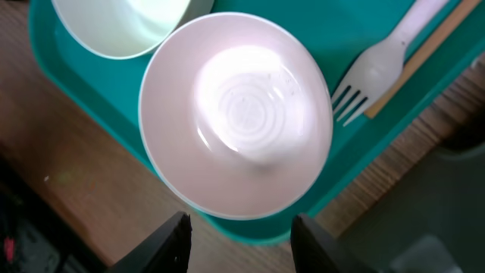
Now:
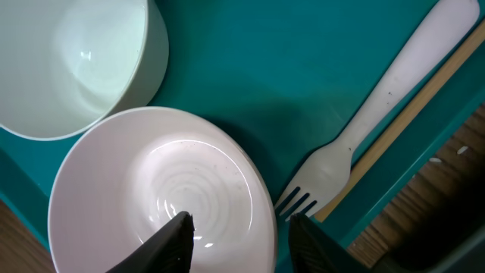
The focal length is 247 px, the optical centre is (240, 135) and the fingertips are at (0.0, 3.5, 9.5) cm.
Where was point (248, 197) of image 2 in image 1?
[301, 103]
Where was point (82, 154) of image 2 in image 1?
[157, 71]
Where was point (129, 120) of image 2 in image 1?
[194, 31]
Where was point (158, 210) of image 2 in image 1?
[220, 122]
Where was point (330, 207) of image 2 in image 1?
[380, 103]
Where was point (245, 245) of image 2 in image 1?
[296, 149]
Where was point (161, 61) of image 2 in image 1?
out of view
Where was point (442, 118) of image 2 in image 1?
out of view
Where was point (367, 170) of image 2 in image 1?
[421, 63]
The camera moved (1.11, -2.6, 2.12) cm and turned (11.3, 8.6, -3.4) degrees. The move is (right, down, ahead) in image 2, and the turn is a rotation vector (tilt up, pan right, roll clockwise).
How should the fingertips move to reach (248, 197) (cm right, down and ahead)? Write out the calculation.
Same point in image 1: (301, 103)
Lens distortion: small
With the camera's turn undone = (301, 103) rotated by (-11.3, -8.6, 3.4) degrees = (263, 155)
Parallax in y = 155 - 197 = -42 px
Pixels from centre = 155 - 135 = 20 px
Depth = (focal length * move down - pixels from centre * move ahead) / parallax = (247 * (-2.6) - 20 * 2.12) / (-42) = (-642.2 - 42.4) / (-42) = -684.6 / (-42) = 16.3 cm
Right of the camera = (x - centre x) * depth / focal length = (248 - 240) * 16.3 / 247 = 0.5 cm
Down from the camera = (y - centre y) * depth / focal length = (197 - 135) * 16.3 / 247 = 4.1 cm
From the fingertips = (right, down, depth) - fingertips = (0.5, 4.1, 16.3) - (0.0, 3.5, 9.5) = (0.5, 0.6, 6.8) cm
Is that point where the fingertips would close? no
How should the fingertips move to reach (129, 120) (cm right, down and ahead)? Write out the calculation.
Same point in image 1: (194, 31)
Lens distortion: small
With the camera's turn undone = (194, 31) rotated by (-11.3, -8.6, 3.4) degrees = (163, 78)
Parallax in y = 78 - 120 = -42 px
Pixels from centre = 78 - 135 = -57 px
Depth = (focal length * move down - pixels from centre * move ahead) / parallax = (247 * (-2.6) - (-57) * 2.12) / (-42) = (-642.2 - (-120.84)) / (-42) = -521.36 / (-42) = 12.4 cm
Right of the camera = (x - centre x) * depth / focal length = (129 - 240) * 12.4 / 247 = -5.6 cm
Down from the camera = (y - centre y) * depth / focal length = (120 - 135) * 12.4 / 247 = -0.8 cm
From the fingertips = (right, down, depth) - fingertips = (-5.6, -0.8, 12.4) - (0.0, 3.5, 9.5) = (-5.6, -4.3, 2.9) cm
Is that point where the fingertips would close? no
